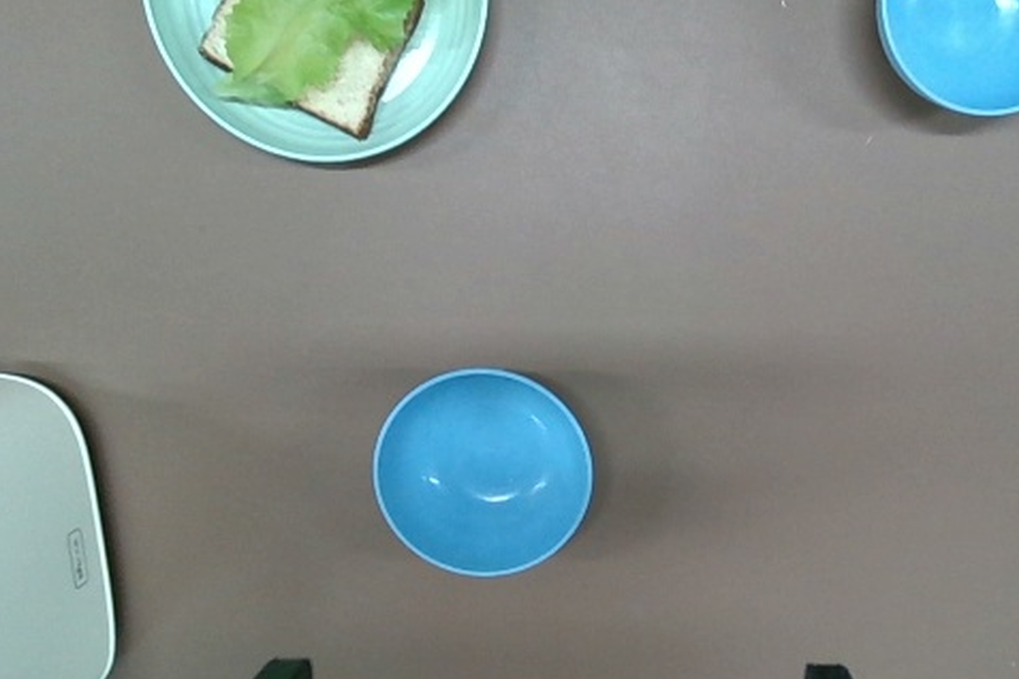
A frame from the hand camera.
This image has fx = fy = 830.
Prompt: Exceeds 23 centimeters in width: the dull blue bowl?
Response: No

